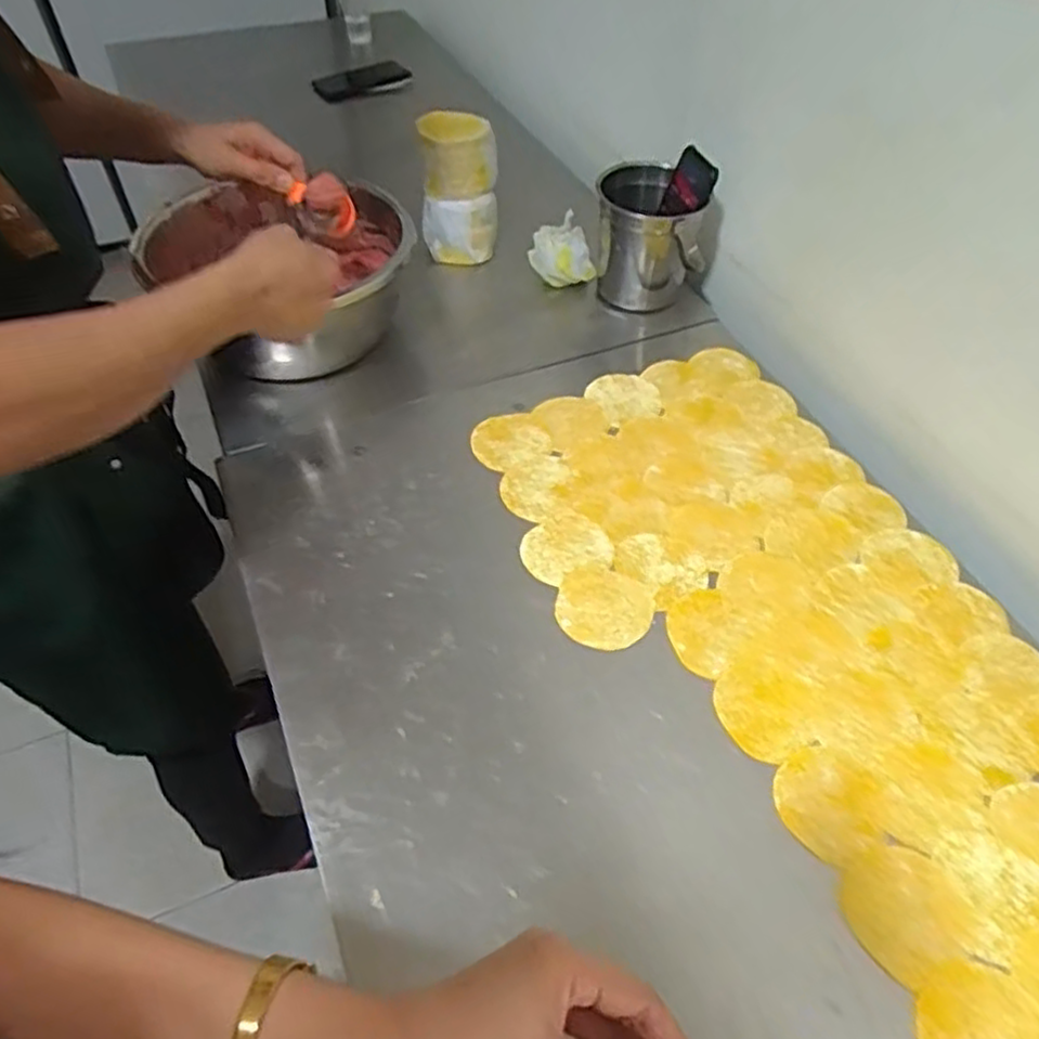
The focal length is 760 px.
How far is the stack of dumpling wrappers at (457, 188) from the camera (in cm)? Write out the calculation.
Edge pixels: (455, 110), (464, 267)
Actual size ≈ 20.3 cm
Size in the image = √((464 − 455)² + (267 − 110)²) = 157 px
Depth = focal length × actual size / size in the image = 760 × 20.3 / 157 = 98.3 cm
